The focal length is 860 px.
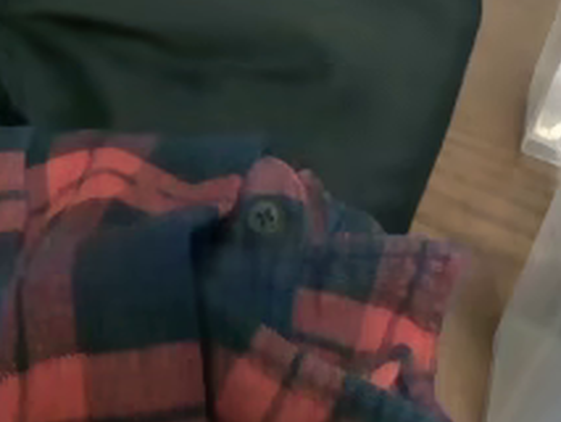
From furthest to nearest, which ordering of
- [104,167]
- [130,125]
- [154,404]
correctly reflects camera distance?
[130,125]
[104,167]
[154,404]

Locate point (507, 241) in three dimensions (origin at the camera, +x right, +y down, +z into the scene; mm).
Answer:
(90, 12, 337)

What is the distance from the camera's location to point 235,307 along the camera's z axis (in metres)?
0.212

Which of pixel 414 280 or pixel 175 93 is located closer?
pixel 414 280

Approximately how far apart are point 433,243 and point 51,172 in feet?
0.348

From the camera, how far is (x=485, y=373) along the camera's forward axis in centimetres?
29.4

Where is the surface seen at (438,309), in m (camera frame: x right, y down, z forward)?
(0.044, 0.027, 0.235)

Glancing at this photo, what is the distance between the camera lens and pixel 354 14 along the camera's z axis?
0.337 metres

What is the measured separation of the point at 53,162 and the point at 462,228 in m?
0.166

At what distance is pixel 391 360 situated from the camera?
8.60 inches

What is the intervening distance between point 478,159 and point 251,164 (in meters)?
0.155

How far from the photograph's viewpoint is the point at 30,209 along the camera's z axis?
0.228 meters

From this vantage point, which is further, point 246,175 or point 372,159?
point 372,159

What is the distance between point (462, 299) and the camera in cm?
31.3

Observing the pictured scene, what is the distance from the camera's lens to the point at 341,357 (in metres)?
0.216

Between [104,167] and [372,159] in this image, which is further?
[372,159]

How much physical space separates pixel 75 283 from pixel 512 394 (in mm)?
136

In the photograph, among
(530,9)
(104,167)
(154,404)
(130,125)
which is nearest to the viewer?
(154,404)

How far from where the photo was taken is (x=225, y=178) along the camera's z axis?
0.782 feet

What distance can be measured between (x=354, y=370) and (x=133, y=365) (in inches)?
2.42

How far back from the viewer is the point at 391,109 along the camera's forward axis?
0.320 meters

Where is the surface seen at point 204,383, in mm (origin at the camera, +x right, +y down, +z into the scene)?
(-15, 34, 179)
